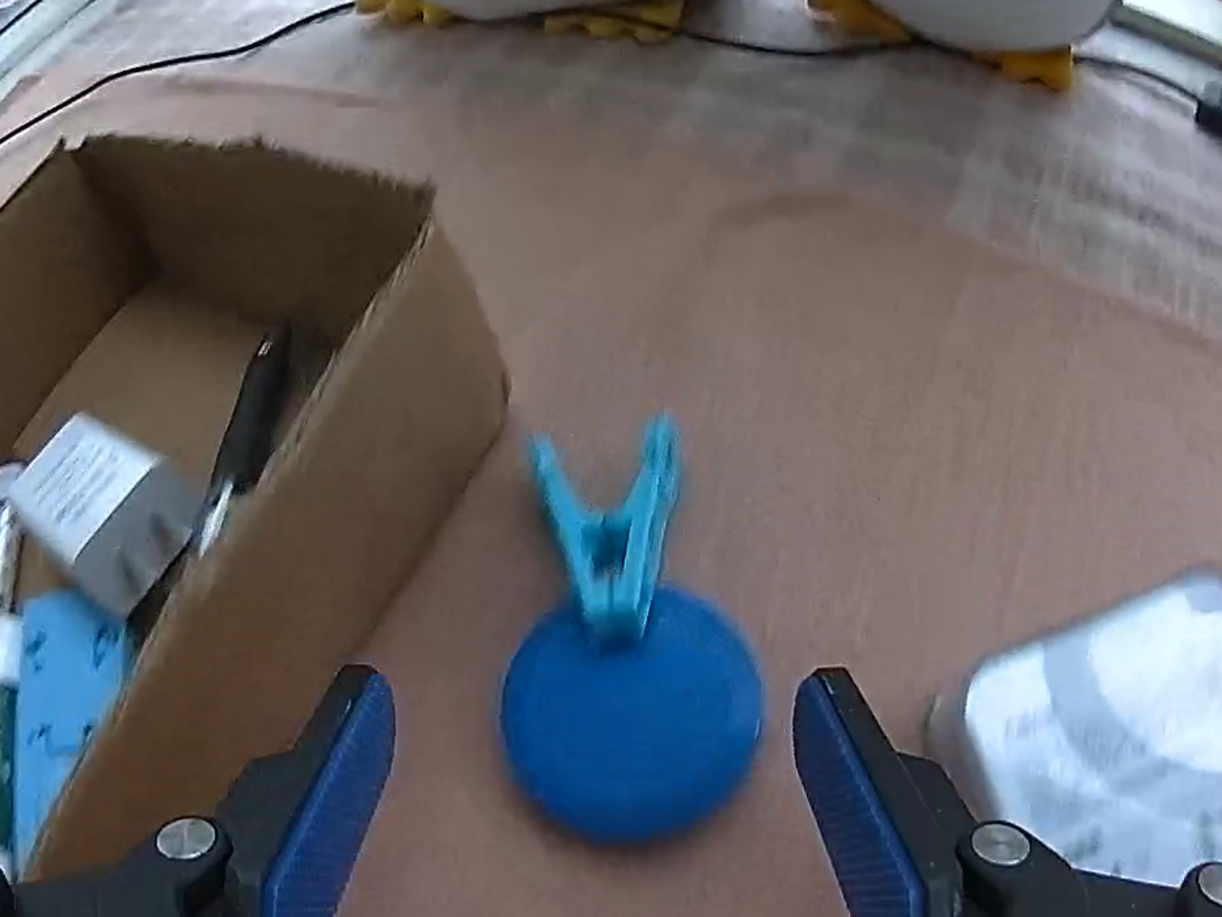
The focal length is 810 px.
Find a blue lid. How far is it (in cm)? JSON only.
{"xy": [626, 742], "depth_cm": 13.9}
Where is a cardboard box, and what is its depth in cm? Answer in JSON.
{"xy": [125, 286], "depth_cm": 23.9}
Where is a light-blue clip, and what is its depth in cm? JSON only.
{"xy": [612, 553], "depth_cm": 15.5}
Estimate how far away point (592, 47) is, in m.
0.282
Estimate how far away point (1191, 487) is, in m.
0.158
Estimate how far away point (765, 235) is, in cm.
21.5
